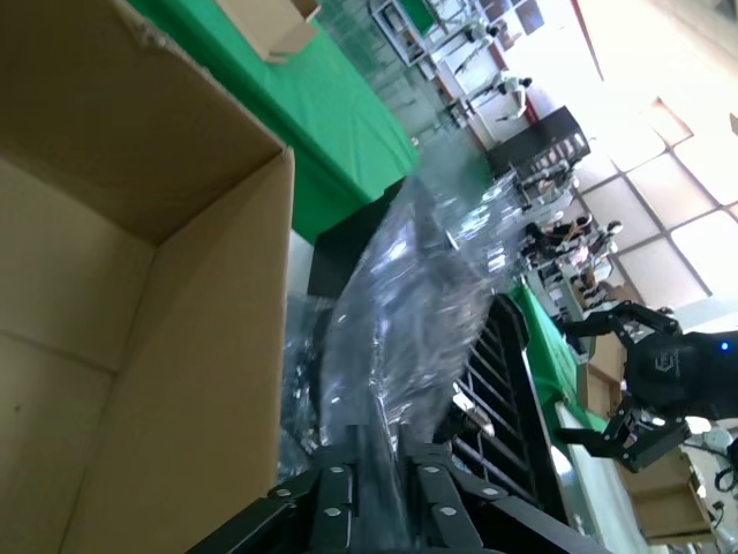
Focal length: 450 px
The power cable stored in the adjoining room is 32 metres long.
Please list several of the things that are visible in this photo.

Cardboard boxes, clear plastic, robotic grippers, green cloth, people, windows

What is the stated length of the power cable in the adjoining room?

The power cable is stated to be 32 metres long.

Could you figure out which of the brown box wall at (195, 380) and the tray at (509, 380) is farther away? Reply in plain English.

The tray is farther.

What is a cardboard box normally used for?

A cardboard box is normally used for storing, protecting or transporting goods.

Say the depth of the surface at (554, 148). Reply in plain English.

Approximately 735.3 centimeters.

How far back is the surface at (614, 51) relative to the surface at (337, 59), as seen by the camera? Reply in plain English.

It's 610.8 centimeters deeper.

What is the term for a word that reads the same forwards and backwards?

Such a word is called a palindrome.

Please determine whether the surface at (126, 128) is closer to the camera than the surface at (542, 351).

yep

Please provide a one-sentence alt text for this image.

A tilted view from a robot's wrist shows a black gripper holding clear plastic packaging beside an open carton in a busy indoor workspace.

